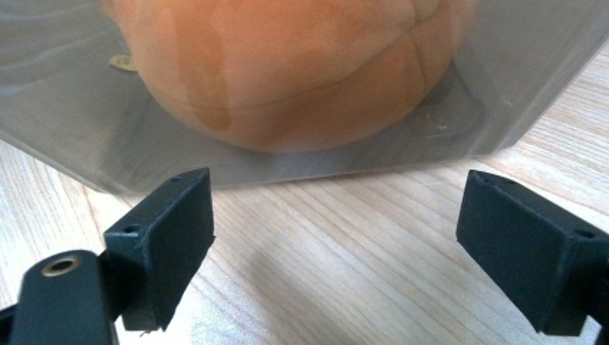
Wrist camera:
Prompt: Distance of point (x=339, y=224) relative to point (x=319, y=237) (millimeters)?
Response: 9

Prompt: What's the z-distance of point (x=229, y=200) from the camera (millimeters)?
Response: 132

Prompt: When you look at this photo, can you tell me which of the two, point (x=28, y=223) or point (x=266, y=246), is positioned farther away from the camera that took it?
Response: point (x=28, y=223)

Prompt: Estimate the distance from the camera to point (x=20, y=199). Answer in millimeters.
Response: 151

